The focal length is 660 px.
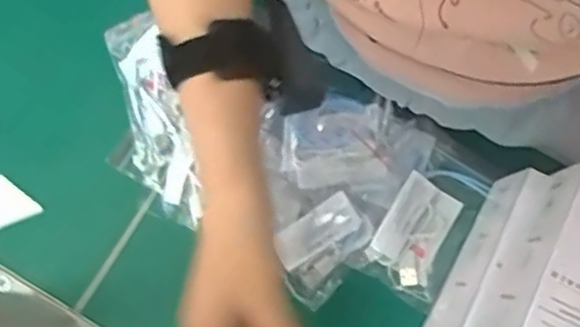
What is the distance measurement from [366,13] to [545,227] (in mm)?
176

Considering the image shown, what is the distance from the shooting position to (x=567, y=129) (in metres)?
0.475

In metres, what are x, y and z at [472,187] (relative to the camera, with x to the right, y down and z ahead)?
(0.147, 0.020, 0.527)

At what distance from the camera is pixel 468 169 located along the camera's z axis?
1.732ft

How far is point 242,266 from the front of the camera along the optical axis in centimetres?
35.2

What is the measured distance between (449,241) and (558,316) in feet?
0.511

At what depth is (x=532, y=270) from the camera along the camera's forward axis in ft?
1.282

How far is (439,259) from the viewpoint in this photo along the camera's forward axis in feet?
1.690

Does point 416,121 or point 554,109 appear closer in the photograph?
point 554,109

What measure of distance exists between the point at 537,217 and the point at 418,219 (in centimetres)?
11.0

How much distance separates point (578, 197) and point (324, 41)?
0.204m

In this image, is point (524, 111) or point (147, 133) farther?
point (147, 133)

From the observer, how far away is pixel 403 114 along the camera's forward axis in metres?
0.536

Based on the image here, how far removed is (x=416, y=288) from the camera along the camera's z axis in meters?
0.509

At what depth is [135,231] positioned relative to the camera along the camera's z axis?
1.703 ft

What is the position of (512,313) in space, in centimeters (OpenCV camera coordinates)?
(13.2, 8.9, 38.6)

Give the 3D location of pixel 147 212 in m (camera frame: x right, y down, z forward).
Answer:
(-0.114, 0.039, 0.522)

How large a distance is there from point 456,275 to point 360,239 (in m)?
0.077

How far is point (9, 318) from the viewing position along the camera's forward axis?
47.6 cm

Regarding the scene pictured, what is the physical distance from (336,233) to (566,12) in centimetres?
28.6

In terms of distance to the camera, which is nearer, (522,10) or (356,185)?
(522,10)

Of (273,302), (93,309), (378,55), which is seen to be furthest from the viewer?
(93,309)

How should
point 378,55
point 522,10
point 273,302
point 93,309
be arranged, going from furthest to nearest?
1. point 93,309
2. point 378,55
3. point 273,302
4. point 522,10
